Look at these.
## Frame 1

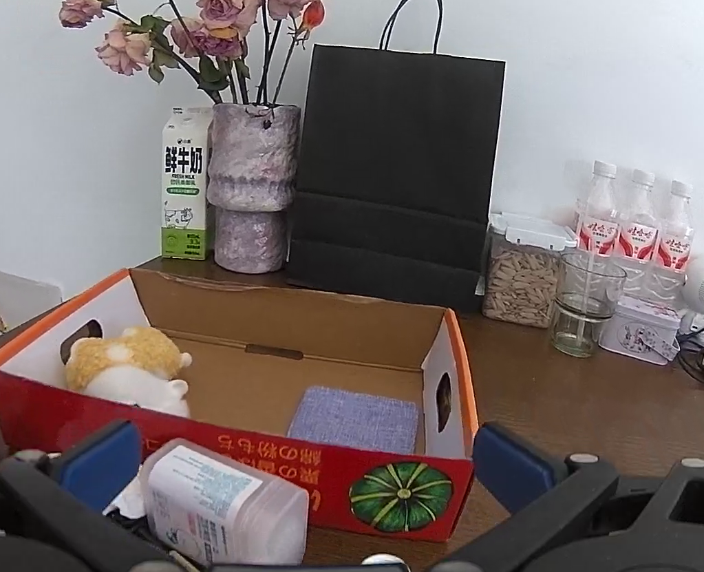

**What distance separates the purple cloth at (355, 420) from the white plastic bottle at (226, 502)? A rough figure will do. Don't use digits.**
nineteen centimetres

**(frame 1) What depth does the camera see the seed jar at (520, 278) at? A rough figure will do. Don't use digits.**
sixty-four centimetres

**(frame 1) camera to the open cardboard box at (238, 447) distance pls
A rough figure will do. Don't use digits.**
twenty-eight centimetres

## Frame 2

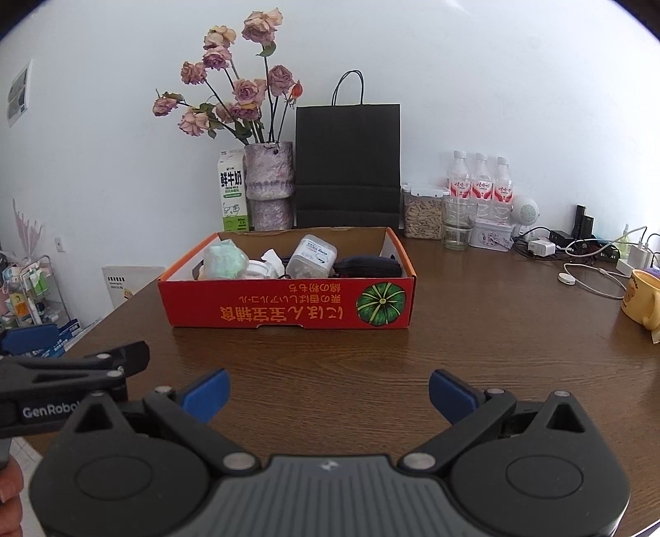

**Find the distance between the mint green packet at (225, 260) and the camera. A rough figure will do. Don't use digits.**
thirty-six centimetres

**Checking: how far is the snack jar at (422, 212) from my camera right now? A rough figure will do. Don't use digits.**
seventy centimetres

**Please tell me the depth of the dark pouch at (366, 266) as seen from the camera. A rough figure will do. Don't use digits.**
forty centimetres

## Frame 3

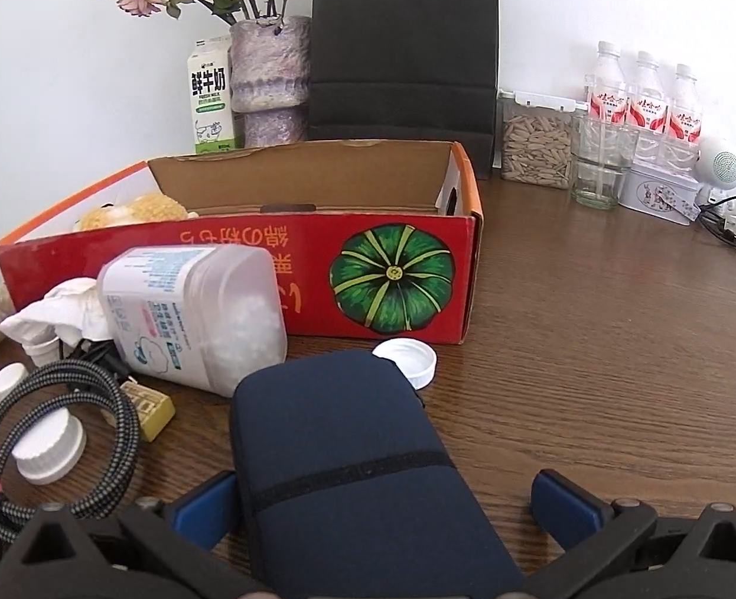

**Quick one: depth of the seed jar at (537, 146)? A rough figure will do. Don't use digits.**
fifty-three centimetres

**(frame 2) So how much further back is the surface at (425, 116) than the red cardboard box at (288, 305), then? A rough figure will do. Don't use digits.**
thirty-one centimetres

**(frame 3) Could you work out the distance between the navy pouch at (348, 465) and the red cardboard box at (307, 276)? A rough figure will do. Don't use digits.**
twelve centimetres

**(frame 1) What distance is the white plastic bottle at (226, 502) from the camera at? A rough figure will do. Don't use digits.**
twenty-three centimetres

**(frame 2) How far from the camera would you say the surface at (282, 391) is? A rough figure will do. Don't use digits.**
twenty-nine centimetres

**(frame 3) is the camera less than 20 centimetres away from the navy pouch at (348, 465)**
yes

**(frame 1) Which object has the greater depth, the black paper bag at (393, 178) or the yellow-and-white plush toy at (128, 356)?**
the black paper bag

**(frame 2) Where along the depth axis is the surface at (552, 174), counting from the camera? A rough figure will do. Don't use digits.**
sixty-six centimetres

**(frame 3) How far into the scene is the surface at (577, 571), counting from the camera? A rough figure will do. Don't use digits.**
six centimetres

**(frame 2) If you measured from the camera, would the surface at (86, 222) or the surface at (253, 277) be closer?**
the surface at (253, 277)

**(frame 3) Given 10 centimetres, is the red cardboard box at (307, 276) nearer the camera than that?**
no

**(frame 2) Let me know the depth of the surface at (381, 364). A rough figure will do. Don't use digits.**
thirty-three centimetres

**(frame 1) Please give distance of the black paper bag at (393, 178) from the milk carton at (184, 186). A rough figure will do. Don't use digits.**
thirty-two centimetres

